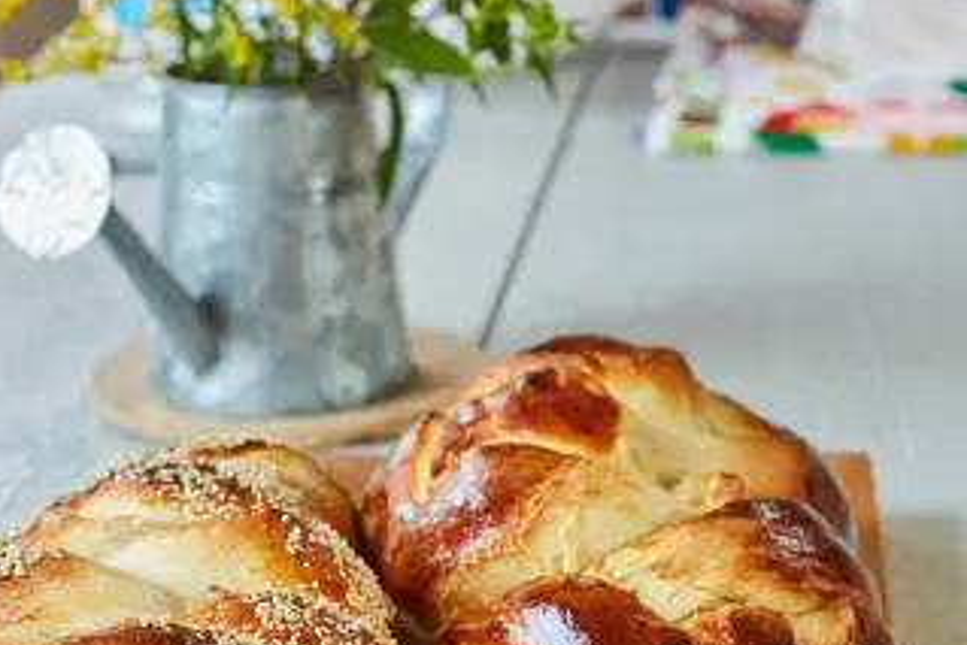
Between the spot at pixel (841, 92) and the round wooden trivet, the one that lies farther from the camera is the spot at pixel (841, 92).
The galvanized metal watering can has a depth from the camera of 1.62 metres.
Measured from the camera, the closer of the spot at pixel (753, 625) and the spot at pixel (592, 192) is the spot at pixel (753, 625).
Straight-line distance, the round wooden trivet at (304, 431) to the galvanized metal watering can at (250, 240): 0.09 metres.
